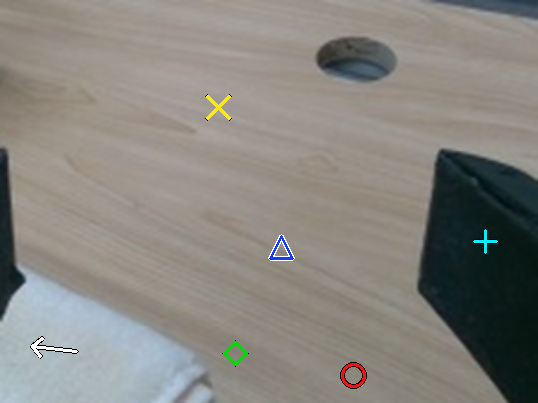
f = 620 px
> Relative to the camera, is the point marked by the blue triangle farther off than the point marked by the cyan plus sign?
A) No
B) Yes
B
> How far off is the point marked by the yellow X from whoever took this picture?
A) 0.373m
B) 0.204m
A
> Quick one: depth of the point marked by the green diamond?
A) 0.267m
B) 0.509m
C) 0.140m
A
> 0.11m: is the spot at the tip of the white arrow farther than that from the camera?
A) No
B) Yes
B
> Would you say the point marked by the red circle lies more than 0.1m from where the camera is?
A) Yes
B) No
A
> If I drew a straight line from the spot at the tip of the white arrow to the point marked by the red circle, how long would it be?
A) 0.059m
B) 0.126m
B
